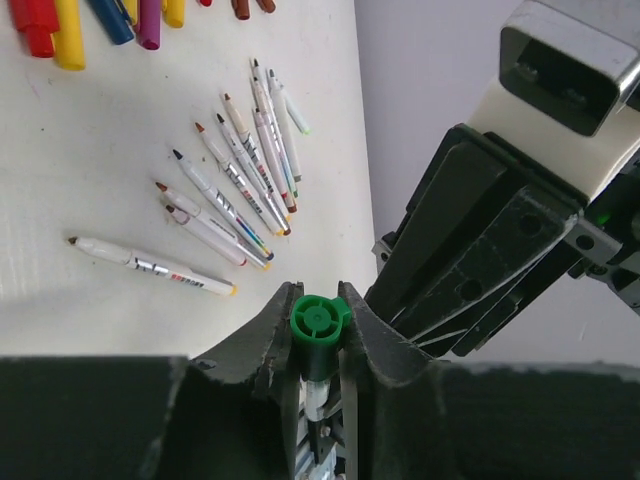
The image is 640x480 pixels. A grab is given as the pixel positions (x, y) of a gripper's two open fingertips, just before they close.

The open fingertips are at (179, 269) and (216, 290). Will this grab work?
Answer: No

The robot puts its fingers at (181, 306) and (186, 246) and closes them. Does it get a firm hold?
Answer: Yes

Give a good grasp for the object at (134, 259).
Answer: [[165, 298], [173, 246]]

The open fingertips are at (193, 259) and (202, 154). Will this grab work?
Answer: Yes

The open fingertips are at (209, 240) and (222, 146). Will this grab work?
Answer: No

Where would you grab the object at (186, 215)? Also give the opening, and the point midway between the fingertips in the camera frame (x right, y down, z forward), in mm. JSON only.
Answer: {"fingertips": [[212, 265], [230, 195]], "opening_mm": 60, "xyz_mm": [-73, -11, 291]}

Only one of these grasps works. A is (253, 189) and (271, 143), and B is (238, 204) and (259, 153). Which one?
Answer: B

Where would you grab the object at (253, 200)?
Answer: [[241, 207], [261, 155]]

